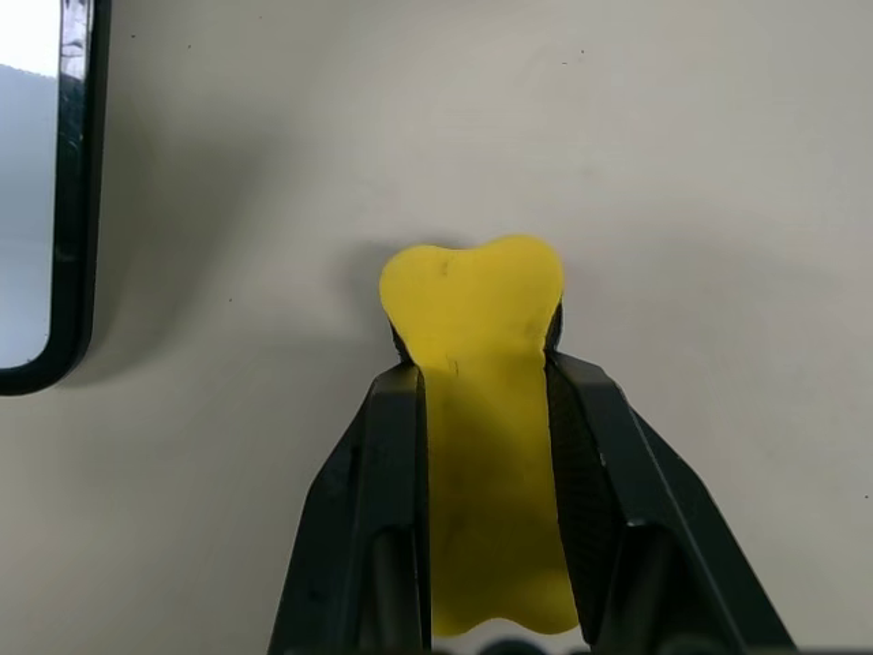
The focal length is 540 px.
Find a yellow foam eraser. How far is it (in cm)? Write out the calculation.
Location: (471, 313)
Edge pixels: (469, 250), (485, 620)
Span in pixels = sqrt((485 - 469)^2 + (620 - 250)^2) = 370 px
Real span ≈ 6.2 cm
Distance = focal length * real span / span in pixels = 540 * 6.2 / 370 = 9.0 cm
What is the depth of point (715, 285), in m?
0.11
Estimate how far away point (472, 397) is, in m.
0.09
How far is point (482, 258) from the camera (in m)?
0.10
